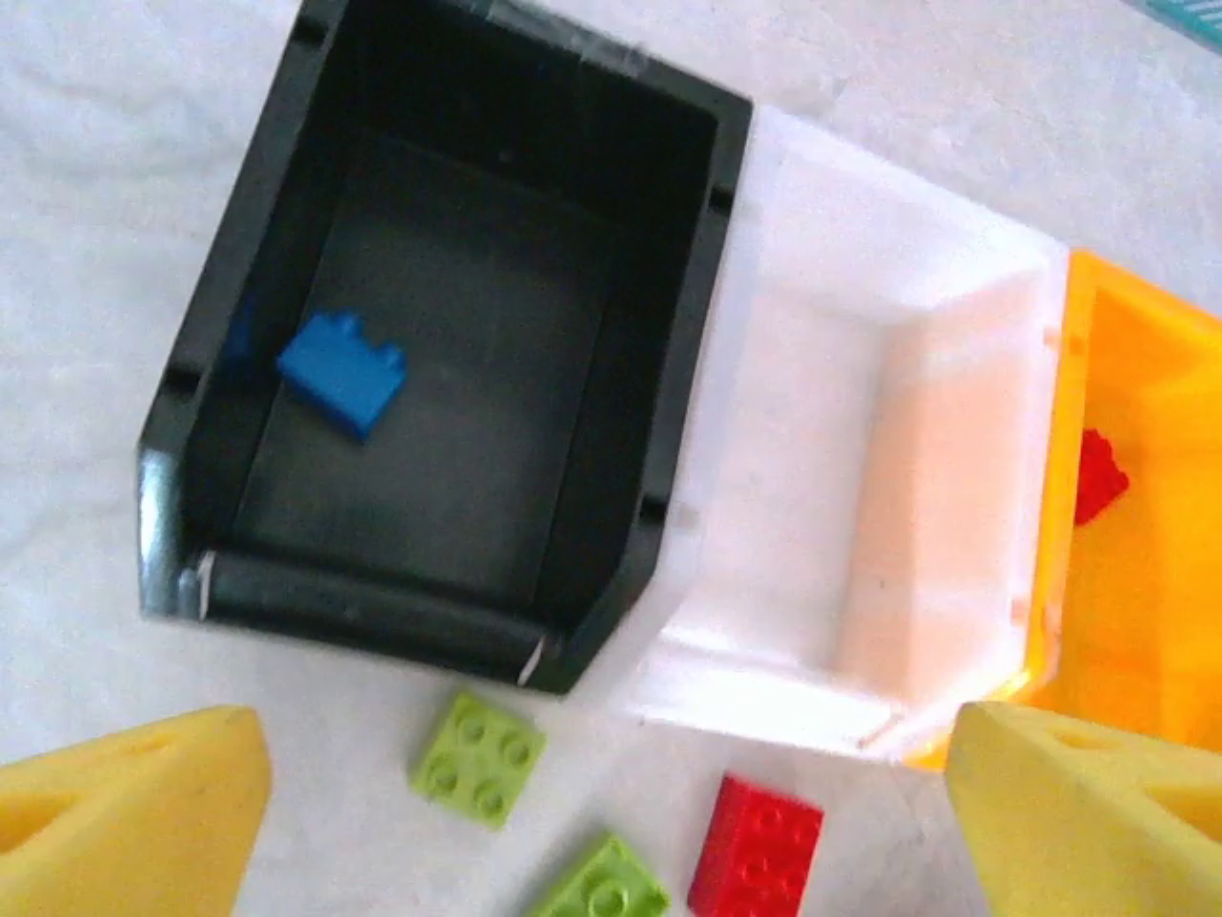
Operator: Is the black bin near x=650, y=287 to the left or right of the blue lego near x=346, y=369 in the image? Format: JSON
Robot: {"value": "right"}
Operator: Which way does the green lego near x=474, y=759 have to go in the picture to reach the blue lego near x=346, y=369? Up or down? Format: JSON
Robot: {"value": "up"}
Operator: Relative to the camera, is the red lego near x=1093, y=480 closer or farther than the blue lego near x=346, y=369? Format: JSON
Robot: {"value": "farther"}
Operator: The black bin near x=650, y=287 stays put; if you carried the red lego near x=1093, y=480 there, would you move it right or left across the image? Format: JSON
Robot: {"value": "left"}
Operator: State which way the orange bin near x=1146, y=633 must move sideways for it to be horizontally centred in the photo. Format: JSON
Robot: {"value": "left"}
Operator: Seen from the wrist camera, is moving the green lego near x=474, y=759 toward the red lego near x=1093, y=480 a move to the right or to the left? Format: JSON
Robot: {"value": "right"}
Operator: I need to know whether the blue lego near x=346, y=369 is narrow enough for fingers that open to 0.06m. Is it? Format: JSON
Robot: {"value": true}
